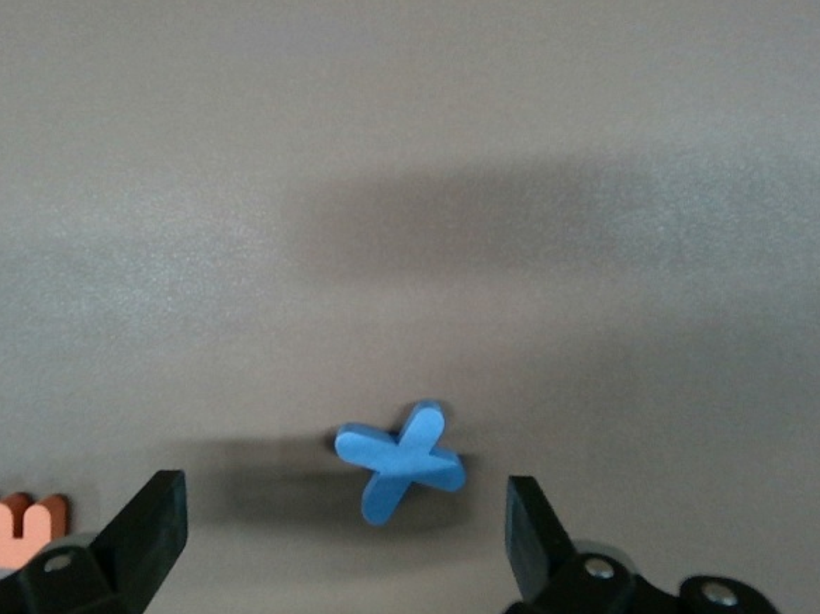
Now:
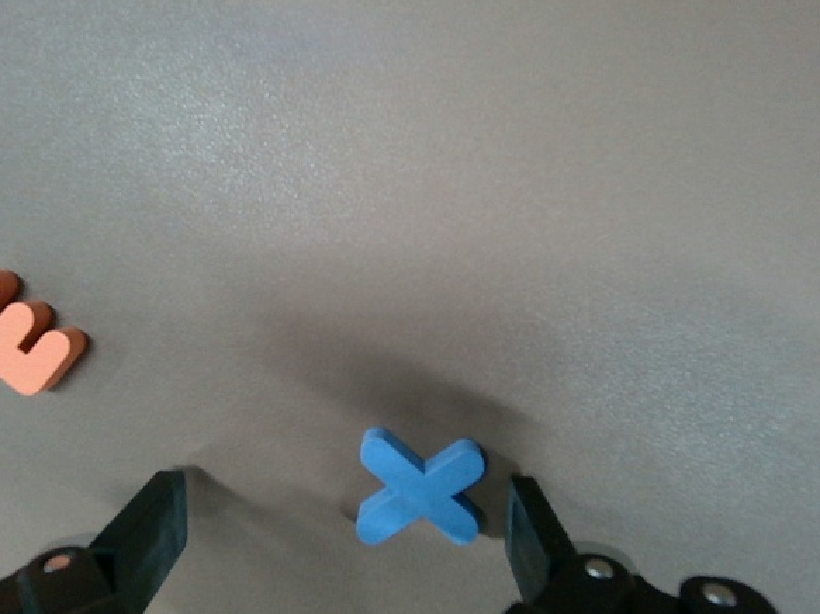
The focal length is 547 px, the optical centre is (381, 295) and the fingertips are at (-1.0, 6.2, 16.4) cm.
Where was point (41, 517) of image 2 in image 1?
out of view
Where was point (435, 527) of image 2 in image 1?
[426, 485]
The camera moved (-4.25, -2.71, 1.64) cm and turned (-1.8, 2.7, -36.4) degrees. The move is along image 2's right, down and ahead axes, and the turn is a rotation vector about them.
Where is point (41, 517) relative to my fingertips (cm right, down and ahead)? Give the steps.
In image 1: out of view, so can't triangulate
Depth: about 15.2 cm
Right of the camera: about -9.6 cm
Down from the camera: about 6.3 cm
From the fingertips = (right, down, depth) - fingertips = (-9.6, 6.3, 15.2) - (-1.0, 6.2, 16.4) = (-8.6, 0.1, -1.2) cm
Between the fingers? no
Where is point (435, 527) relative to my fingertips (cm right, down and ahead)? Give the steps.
In image 1: (426, 485)
Lens distortion: small
Corrected for the turn = (426, 485) rotated by (1.8, -2.7, 36.4) degrees = (286, 449)
Parallax in x = 286 - 435 = -149 px
Pixels from centre = 286 - 381 = -95 px
Depth = (focal length * move right - pixels from centre * move ahead) / parallax = (547 * (-4.25) - (-95) * 1.64) / (-149) = (-2324.75 - (-155.8)) / (-149) = -2168.95 / (-149) = 14.6 cm
Right of the camera = (x - centre x) * depth / focal length = (435 - 381) * 14.6 / 547 = 1.4 cm
Down from the camera = (y - centre y) * depth / focal length = (527 - 295) * 14.6 / 547 = 6.2 cm
From the fingertips = (right, down, depth) - fingertips = (1.4, 6.2, 14.6) - (-1.0, 6.2, 16.4) = (2.4, 0.0, -1.8) cm
Between the fingers? maybe
